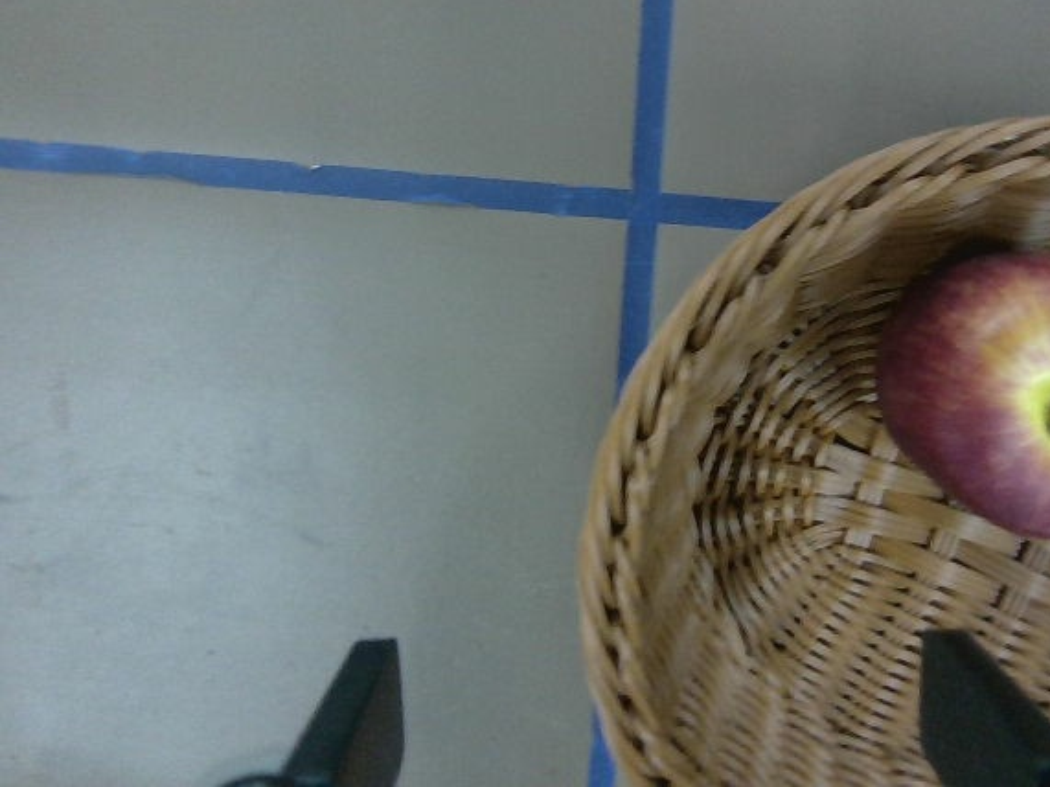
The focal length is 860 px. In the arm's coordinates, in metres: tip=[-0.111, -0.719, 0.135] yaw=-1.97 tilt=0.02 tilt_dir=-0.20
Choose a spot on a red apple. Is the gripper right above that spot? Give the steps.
Red apple: at (1027, 364)
Where the gripper would land: (639, 544)
Offset right in the image ~ 0.093 m
Offset up in the image ~ 0.046 m
Image right, in the arm's axes = (cos(yaw), sin(yaw)) = (cos(-1.97), sin(-1.97)) = (-0.389, -0.921)
Image up, in the arm's axes = (-sin(yaw), cos(yaw)) = (0.921, -0.389)
Move = offset right * image right + offset up * image up = 0.093 * (-0.389, -0.921) + 0.046 * (0.921, -0.389) = (0.006, -0.104) m
Goal = tip + move = (-0.111, -0.719) + (0.006, -0.104) = (-0.105, -0.823) m
Length of the move = sqrt(0.006**2 + (-0.104)**2) = 0.104 m
Lined up (within 0.02 m)? 0.104 >= 0.02, so no
